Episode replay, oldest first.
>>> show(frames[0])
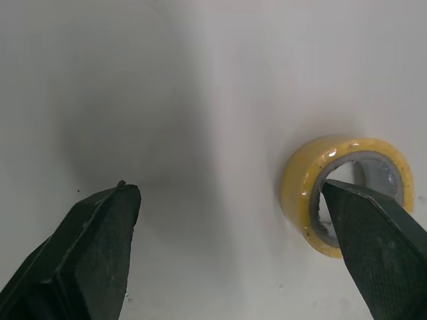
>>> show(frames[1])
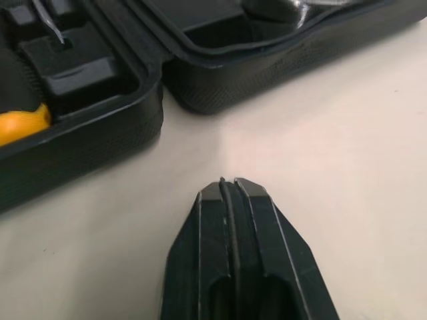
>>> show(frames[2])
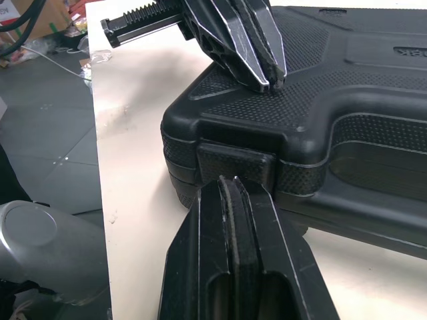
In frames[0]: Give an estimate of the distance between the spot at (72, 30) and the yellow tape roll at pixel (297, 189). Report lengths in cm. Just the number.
9.7
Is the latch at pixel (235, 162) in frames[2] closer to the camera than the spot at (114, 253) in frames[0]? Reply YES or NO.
NO
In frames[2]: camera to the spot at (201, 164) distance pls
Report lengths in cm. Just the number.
10.9
